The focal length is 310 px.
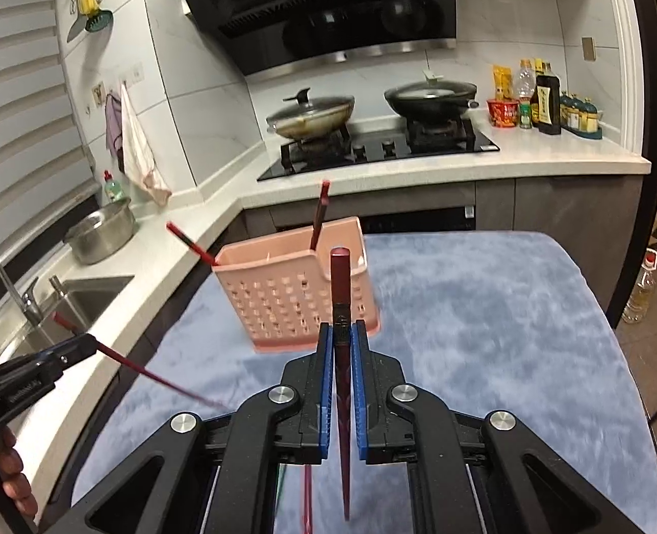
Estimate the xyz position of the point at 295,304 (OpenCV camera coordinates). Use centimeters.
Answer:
(-4.1, 4.6, 38.9)

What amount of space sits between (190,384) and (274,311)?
17.8cm

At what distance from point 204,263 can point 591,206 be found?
3.691 ft

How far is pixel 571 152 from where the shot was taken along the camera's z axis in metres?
0.697

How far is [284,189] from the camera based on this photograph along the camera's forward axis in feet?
2.865

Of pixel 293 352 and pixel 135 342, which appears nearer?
pixel 293 352

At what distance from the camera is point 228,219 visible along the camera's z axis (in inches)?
33.70

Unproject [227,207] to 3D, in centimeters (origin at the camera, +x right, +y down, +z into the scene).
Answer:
(-28.8, -16.5, 85.5)

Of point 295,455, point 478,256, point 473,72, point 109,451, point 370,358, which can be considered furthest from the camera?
point 473,72

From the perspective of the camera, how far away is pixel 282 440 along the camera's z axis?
0.065m

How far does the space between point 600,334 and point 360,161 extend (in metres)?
0.771

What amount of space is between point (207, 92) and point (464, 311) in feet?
3.579

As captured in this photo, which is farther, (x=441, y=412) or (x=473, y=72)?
(x=473, y=72)

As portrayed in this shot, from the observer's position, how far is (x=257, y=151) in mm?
1316

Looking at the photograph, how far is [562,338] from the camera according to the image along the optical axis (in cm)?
30.4

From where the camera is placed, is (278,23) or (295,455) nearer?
(295,455)

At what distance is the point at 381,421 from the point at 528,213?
930 mm

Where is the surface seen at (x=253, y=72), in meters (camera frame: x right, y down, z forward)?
(-0.328, -0.823, 1.136)

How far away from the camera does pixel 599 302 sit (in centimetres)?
90.3

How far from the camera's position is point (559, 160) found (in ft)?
2.175

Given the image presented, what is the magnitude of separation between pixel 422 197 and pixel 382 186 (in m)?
0.116

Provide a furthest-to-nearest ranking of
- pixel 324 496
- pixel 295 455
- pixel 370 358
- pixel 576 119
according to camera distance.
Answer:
pixel 576 119 > pixel 324 496 > pixel 370 358 > pixel 295 455

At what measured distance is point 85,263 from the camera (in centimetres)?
79.7
